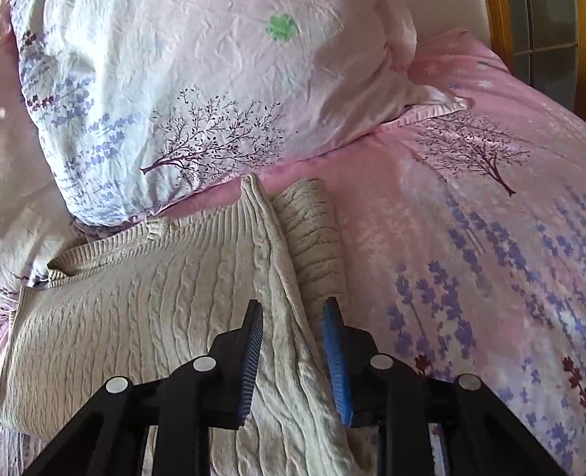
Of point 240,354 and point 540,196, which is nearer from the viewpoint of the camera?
point 240,354

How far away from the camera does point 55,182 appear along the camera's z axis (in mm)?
288

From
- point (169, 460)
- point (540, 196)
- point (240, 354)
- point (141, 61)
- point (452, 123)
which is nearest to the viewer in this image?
point (169, 460)

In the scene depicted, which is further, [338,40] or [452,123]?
[452,123]

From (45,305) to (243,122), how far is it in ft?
1.143

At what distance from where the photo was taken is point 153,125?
0.745ft

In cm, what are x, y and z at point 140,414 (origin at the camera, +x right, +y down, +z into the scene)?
(-4.3, 5.0, 6.3)

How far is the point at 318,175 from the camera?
0.266m

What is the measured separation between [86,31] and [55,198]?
0.218 meters

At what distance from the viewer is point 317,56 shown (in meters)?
0.206

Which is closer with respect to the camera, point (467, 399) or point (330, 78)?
point (467, 399)

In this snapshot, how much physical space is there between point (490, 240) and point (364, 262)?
0.090m

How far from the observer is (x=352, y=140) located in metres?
0.275

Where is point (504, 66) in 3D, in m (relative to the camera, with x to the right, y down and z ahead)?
(0.322, -0.259, 0.299)

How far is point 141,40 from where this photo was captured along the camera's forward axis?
0.602ft

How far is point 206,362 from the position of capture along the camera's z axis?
7.8cm

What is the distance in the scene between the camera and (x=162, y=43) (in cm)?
18.7

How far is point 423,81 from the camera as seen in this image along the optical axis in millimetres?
307

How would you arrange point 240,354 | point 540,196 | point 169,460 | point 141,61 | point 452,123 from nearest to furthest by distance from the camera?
point 169,460
point 240,354
point 540,196
point 141,61
point 452,123

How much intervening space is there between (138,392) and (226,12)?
0.248 meters

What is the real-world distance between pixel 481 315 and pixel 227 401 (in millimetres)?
143

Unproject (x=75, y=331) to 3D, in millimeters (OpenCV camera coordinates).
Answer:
(-212, 92, 218)
